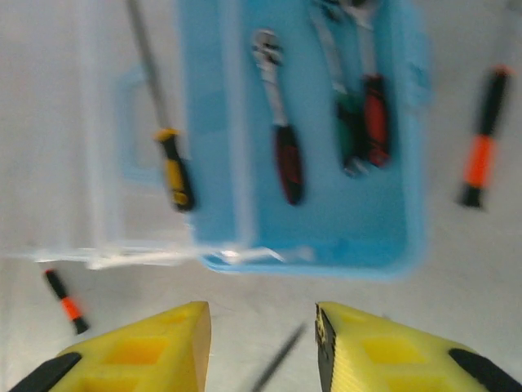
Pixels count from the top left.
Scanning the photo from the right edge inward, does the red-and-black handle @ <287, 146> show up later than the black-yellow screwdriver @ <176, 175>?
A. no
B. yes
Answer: A
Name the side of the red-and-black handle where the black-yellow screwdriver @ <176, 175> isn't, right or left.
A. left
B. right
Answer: B
